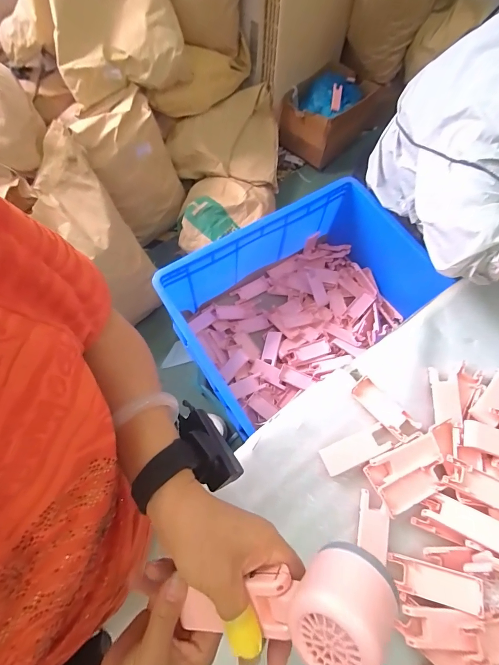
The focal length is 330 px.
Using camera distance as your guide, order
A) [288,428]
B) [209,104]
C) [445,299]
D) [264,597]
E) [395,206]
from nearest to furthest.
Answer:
[264,597] → [288,428] → [445,299] → [395,206] → [209,104]

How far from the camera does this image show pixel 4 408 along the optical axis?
17.6 cm

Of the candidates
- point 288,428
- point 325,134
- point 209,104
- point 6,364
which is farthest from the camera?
point 325,134

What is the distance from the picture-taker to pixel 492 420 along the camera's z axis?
18.99 inches

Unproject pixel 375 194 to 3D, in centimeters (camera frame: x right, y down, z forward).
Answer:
(28.7, -31.5, 75.7)

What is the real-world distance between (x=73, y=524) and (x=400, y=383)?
465mm

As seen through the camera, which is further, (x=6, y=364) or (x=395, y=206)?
(x=395, y=206)

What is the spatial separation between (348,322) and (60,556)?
2.479ft

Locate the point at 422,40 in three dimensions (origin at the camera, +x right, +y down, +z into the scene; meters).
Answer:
(0.806, -1.363, 1.545)

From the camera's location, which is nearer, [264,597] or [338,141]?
[264,597]

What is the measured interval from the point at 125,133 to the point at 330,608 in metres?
1.298

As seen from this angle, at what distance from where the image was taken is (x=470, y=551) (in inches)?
16.79

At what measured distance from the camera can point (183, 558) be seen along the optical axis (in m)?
0.232

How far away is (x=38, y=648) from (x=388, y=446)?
432mm

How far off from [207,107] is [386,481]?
4.518 ft

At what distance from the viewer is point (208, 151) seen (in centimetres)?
135.3

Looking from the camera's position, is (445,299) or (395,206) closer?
(445,299)

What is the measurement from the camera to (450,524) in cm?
43.3

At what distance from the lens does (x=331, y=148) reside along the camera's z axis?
1.600m

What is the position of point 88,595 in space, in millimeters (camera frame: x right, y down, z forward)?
(-132, 216, 272)

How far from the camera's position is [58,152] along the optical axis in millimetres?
936

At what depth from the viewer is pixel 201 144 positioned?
4.394 feet

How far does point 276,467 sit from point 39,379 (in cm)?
36.7
